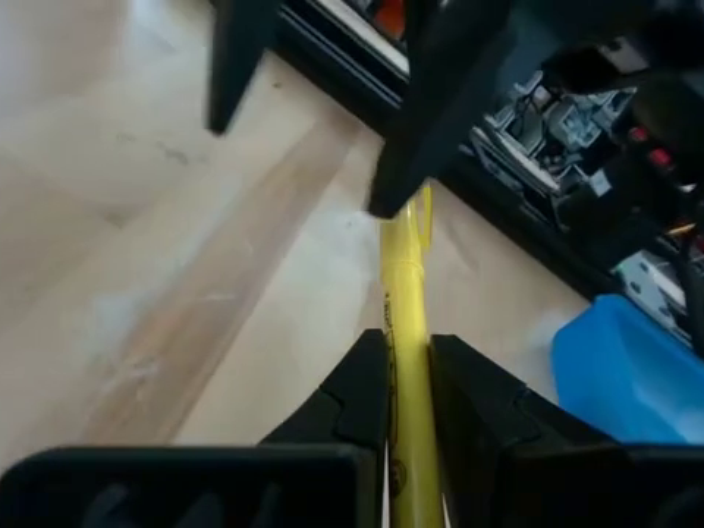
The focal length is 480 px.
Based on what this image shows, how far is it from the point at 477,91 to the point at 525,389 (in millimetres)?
67

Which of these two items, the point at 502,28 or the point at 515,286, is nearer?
the point at 502,28

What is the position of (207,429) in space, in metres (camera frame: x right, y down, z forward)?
(-0.037, 0.042, 0.121)

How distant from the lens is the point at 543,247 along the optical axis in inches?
12.36

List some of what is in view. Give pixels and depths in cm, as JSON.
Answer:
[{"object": "yellow pencil", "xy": [407, 307], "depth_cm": 10.3}]

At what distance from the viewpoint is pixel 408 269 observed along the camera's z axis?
0.112 meters

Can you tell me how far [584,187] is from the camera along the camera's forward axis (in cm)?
32.2

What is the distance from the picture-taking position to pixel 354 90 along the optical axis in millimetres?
283

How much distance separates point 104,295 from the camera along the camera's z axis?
0.416 feet

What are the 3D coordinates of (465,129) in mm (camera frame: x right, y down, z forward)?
(26, -31, 109)

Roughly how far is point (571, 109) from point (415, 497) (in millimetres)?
1877

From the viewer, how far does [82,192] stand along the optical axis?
0.142 meters

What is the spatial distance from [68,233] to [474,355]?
0.113 meters

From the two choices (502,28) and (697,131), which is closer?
(502,28)

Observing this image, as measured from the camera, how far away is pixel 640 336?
24.9 centimetres

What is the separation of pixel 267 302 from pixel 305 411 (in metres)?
0.094

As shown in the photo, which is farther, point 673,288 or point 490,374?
point 673,288

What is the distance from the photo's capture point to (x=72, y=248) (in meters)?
0.129
